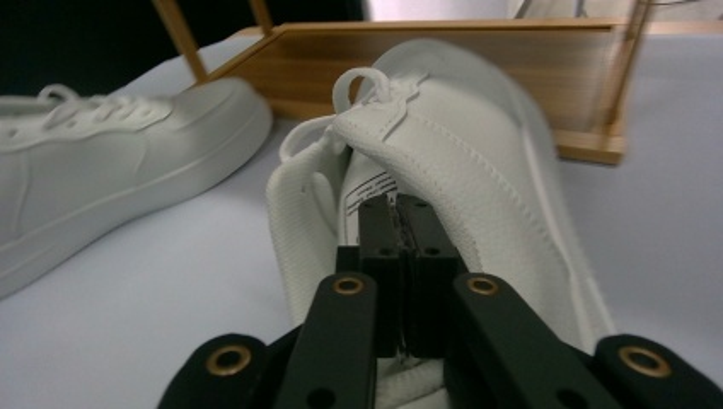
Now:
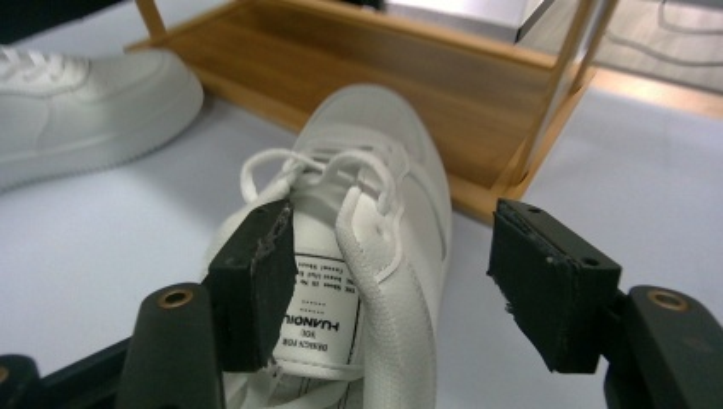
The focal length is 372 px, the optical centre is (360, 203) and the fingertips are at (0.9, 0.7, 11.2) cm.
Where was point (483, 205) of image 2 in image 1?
[583, 144]
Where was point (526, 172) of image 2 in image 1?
[619, 111]
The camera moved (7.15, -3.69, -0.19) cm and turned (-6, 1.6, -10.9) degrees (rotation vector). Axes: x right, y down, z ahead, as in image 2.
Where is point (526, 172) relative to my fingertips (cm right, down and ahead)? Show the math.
Match in image 1: (619, 111)
Lens distortion: small
Without the rotation = (619, 111) rotated by (6, -1.6, 10.9) degrees = (626, 122)
Parallax in x = 626 - 526 = 100 px
Pixels from centre = 626 - 360 = 266 px
Depth = (focal length * move right - pixels from centre * move ahead) / parallax = (372 * 7.15 - 266 * (-0.19)) / 100 = (2659.8 - (-50.54)) / 100 = 2710.34 / 100 = 27.1 cm
Right of the camera = (x - centre x) * depth / focal length = (526 - 360) * 27.1 / 372 = 12.1 cm
Down from the camera = (y - centre y) * depth / focal length = (172 - 203) * 27.1 / 372 = -2.3 cm
Offset = (right, down, depth) - fingertips = (12.1, -2.3, 27.1) - (0.9, 0.7, 11.2) = (11.2, -3.0, 15.9) cm
Would the fingertips close on that exact spot? no
